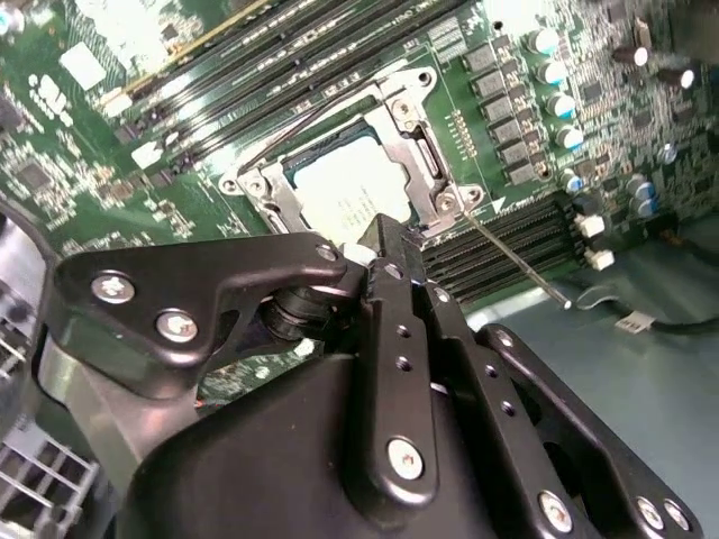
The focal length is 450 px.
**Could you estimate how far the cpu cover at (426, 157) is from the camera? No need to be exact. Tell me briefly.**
The cpu cover at (426, 157) sits 7 inches from the camera.

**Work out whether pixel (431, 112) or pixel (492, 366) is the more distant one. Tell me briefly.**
Of pixel (431, 112) and pixel (492, 366), the more remote from the camera is pixel (431, 112).

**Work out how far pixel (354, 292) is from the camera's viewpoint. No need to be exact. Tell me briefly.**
The distance from the camera to pixel (354, 292) is 5 inches.

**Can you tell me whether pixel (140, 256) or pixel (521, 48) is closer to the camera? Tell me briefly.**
Weighing pixel (140, 256) against pixel (521, 48) for camera distance, the nearer is pixel (140, 256).

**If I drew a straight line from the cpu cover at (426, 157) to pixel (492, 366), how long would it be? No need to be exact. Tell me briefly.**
Between the cpu cover at (426, 157) and pixel (492, 366), the distance is 4 inches.

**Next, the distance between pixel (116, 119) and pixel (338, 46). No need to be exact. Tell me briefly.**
The direct distance between pixel (116, 119) and pixel (338, 46) works out to 4 inches.

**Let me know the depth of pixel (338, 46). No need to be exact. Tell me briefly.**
Pixel (338, 46) sits 7 inches from the camera.

